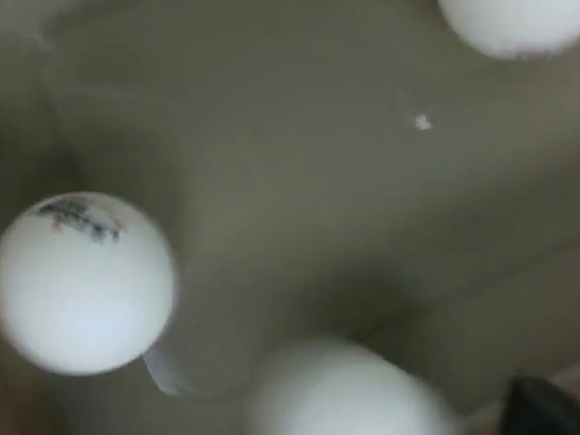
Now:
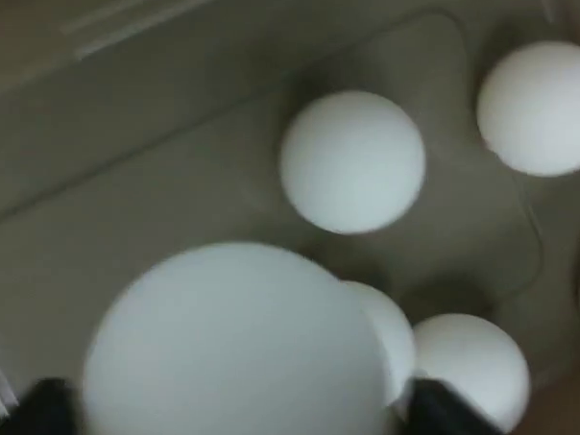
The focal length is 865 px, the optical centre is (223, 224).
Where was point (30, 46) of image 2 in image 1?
out of view
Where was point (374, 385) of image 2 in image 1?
moved
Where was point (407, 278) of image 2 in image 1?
[574, 145]
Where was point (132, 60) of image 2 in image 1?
out of view
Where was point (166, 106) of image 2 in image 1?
out of view
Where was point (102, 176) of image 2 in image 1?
out of view
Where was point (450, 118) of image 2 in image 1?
out of view
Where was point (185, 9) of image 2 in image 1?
out of view
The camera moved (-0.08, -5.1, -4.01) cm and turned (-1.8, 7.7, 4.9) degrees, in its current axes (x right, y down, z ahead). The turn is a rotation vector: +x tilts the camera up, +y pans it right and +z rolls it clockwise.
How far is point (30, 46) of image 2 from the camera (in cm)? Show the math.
Same point in image 1: out of view, so can't triangulate
Depth ≈ 22.3 cm
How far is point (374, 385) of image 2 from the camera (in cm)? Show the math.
Same point in image 1: it moved, so can't triangulate
Depth ≈ 10.2 cm
